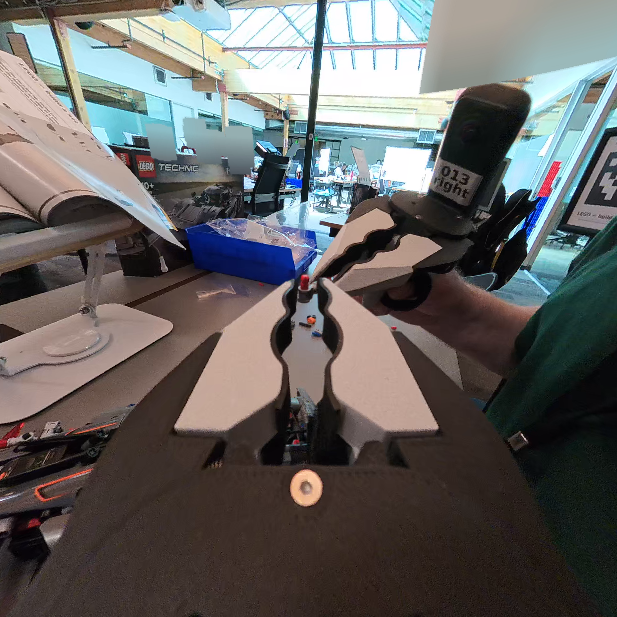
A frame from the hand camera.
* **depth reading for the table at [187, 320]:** 47 cm
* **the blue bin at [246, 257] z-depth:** 62 cm
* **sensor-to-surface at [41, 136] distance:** 35 cm
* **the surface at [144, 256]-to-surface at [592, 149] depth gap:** 246 cm
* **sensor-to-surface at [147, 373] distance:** 35 cm
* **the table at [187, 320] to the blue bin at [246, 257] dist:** 22 cm
